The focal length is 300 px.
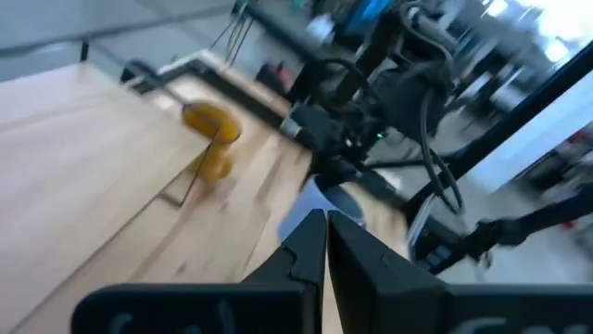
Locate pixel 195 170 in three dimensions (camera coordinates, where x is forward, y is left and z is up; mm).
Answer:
(555, 193, 0)

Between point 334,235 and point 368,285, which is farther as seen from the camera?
point 334,235

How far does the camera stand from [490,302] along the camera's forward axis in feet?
0.114

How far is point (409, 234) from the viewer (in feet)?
2.715

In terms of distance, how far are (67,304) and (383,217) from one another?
0.696 m

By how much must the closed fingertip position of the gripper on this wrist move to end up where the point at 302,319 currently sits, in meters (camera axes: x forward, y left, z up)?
(-0.074, 0.010, 0.001)

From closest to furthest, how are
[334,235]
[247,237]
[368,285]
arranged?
1. [368,285]
2. [334,235]
3. [247,237]

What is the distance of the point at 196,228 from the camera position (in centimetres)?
50.1

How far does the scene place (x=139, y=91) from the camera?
65.9 cm

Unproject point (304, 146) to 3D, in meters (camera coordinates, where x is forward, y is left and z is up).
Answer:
(0.873, -0.015, 0.069)

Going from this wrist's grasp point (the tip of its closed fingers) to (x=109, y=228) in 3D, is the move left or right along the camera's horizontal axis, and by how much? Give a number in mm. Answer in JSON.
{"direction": "left", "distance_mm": 183}

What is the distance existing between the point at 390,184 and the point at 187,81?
664mm

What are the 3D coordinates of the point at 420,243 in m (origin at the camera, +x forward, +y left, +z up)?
(0.914, -0.370, -0.224)

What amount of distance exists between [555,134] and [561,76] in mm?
4017

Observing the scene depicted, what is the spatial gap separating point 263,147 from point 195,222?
30.5 cm

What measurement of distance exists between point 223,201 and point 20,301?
14.54 inches

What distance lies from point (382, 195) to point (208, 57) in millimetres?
676

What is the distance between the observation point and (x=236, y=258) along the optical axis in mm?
502

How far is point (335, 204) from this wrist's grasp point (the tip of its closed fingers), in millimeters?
274

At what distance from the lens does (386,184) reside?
0.938m

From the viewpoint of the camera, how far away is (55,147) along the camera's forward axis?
294 mm

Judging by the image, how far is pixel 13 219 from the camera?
0.772 ft

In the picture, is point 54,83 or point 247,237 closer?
point 54,83

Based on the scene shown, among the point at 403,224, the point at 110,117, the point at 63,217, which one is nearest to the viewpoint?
the point at 63,217

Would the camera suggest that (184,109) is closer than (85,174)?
No

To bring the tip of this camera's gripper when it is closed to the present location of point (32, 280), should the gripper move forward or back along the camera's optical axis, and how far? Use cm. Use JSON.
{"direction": "forward", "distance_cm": 10.8}

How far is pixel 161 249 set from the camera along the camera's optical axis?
0.447 metres
